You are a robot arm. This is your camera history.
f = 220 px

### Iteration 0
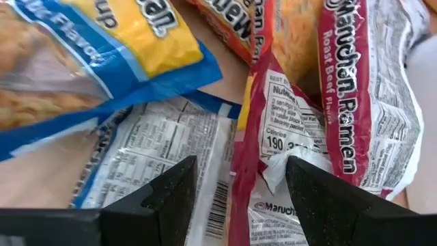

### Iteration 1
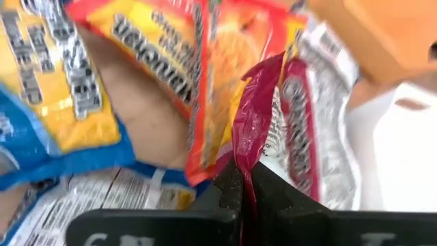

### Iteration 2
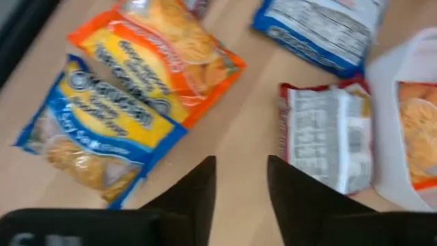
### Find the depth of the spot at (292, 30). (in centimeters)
25.5 centimetres

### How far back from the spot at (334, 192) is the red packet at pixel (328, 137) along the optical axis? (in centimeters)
17.0 centimetres

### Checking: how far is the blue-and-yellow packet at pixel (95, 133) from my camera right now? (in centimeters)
21.4 centimetres

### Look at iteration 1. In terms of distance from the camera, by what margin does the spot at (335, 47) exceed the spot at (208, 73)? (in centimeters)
12.5 centimetres

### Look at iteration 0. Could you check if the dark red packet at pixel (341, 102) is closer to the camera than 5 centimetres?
nope

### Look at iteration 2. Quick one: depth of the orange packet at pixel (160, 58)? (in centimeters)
21.9 centimetres

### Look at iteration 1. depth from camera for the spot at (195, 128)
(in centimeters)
15.0 centimetres

